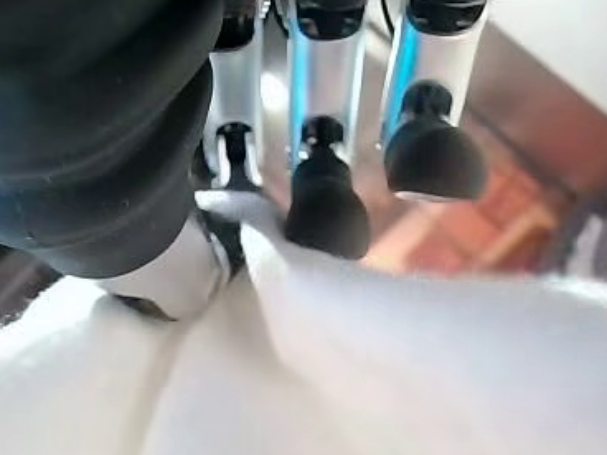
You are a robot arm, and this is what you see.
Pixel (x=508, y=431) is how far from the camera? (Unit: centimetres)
Roughly 8.2 centimetres.

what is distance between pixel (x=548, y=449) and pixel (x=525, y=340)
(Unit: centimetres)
Roughly 1.7 centimetres.

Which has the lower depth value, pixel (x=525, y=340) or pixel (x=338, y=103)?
Pixel (x=525, y=340).

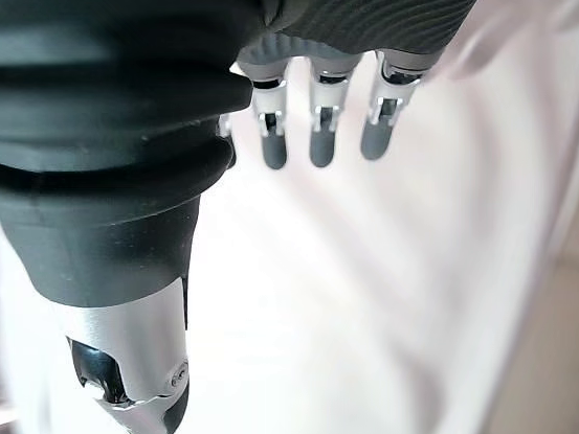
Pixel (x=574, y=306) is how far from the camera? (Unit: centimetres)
Roughly 30.2 centimetres.

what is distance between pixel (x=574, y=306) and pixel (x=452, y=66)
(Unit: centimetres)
Roughly 24.3 centimetres.

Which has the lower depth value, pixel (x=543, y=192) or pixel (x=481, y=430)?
Pixel (x=543, y=192).

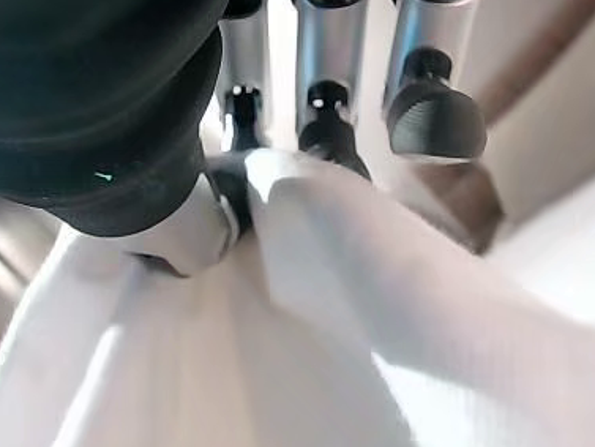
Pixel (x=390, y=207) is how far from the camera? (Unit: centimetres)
Roughly 9.7 centimetres.

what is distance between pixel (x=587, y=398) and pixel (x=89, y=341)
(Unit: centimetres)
Roughly 8.7 centimetres.

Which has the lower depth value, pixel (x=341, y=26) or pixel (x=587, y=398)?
Pixel (x=587, y=398).

